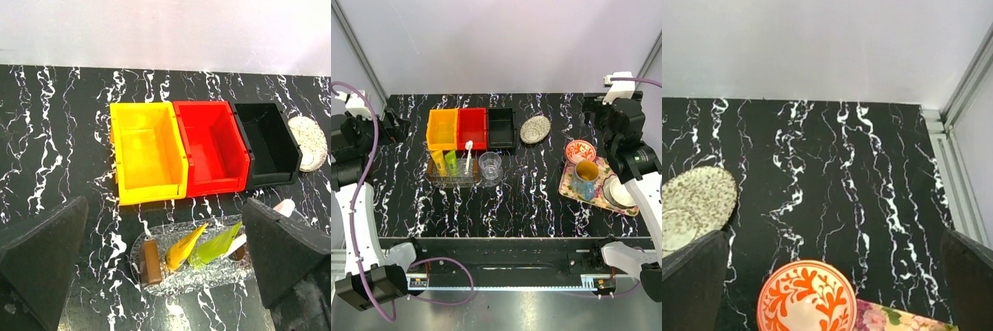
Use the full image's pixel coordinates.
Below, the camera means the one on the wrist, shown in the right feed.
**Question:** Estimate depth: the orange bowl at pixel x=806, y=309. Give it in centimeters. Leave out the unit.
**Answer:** 46.5

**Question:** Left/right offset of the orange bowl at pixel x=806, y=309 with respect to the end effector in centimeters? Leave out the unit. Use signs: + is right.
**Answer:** -4.0

